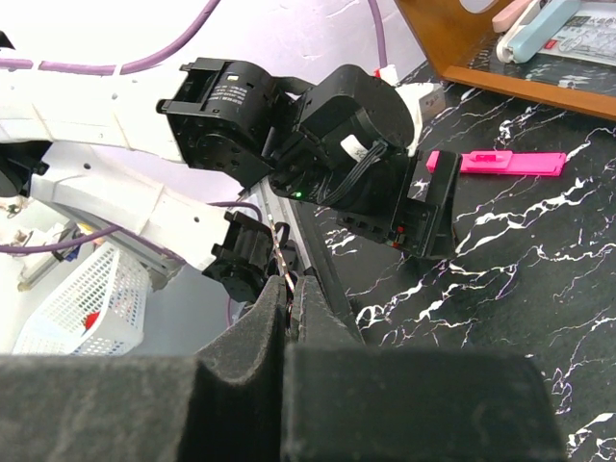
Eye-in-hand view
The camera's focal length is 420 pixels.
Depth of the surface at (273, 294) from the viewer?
The camera is 11.9 cm from the surface at (273, 294).
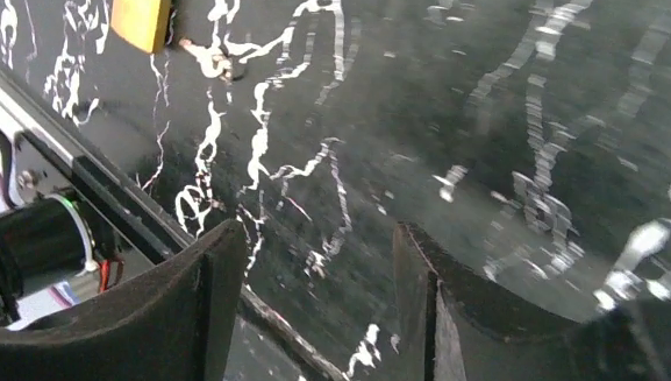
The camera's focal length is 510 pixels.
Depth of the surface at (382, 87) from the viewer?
The camera is 20.1 cm from the surface at (382, 87).
